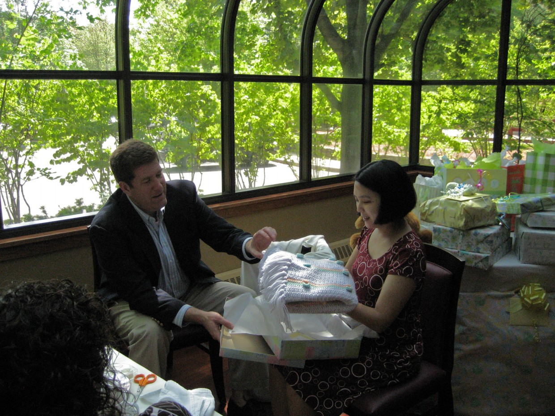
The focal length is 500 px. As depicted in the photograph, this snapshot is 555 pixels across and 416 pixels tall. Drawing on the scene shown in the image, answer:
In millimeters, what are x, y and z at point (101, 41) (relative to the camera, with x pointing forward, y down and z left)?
(2768, -931, 981)

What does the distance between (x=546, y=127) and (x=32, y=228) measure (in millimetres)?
3937

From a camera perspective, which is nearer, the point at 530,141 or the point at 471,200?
the point at 471,200

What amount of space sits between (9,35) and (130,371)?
1.93 meters

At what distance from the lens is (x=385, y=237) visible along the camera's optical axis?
1.85 metres

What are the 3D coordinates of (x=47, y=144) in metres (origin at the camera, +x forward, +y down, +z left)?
(2.64, -0.34, 1.23)

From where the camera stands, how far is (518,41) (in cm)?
417

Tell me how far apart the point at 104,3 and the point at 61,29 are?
0.96ft

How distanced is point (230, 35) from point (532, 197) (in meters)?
2.11

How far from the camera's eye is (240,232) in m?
2.40

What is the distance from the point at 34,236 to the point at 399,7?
3517 millimetres

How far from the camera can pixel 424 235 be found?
7.70 feet

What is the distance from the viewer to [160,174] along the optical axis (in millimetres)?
2182

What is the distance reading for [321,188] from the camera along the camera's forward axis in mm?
4055

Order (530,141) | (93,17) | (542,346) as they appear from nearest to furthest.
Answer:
(542,346) < (93,17) < (530,141)

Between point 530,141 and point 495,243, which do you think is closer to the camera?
point 495,243

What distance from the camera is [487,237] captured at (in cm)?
225

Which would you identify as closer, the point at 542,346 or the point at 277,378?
the point at 277,378

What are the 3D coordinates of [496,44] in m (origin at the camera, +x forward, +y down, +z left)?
(4.27, -1.41, -1.88)

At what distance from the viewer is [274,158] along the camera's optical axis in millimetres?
3809

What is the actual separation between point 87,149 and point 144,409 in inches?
78.0

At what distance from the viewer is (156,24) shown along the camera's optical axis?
2.97 meters

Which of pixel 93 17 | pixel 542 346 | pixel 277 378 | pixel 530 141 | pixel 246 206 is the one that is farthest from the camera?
pixel 530 141
